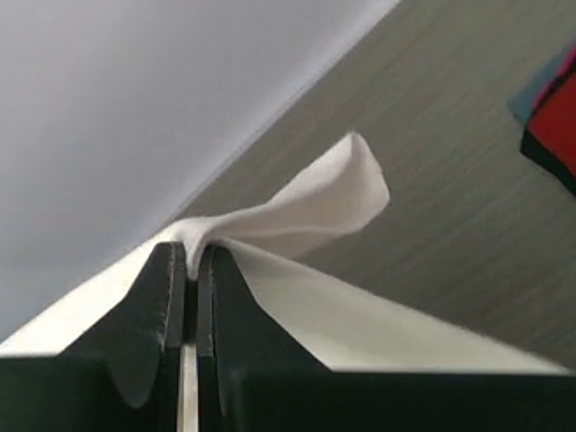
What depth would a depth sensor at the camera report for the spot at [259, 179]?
around 68.7 cm
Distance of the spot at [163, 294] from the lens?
around 10.6 cm
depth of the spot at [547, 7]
around 52.7 cm
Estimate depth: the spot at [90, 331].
around 9.1 cm
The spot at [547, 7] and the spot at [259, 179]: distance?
around 29.8 cm
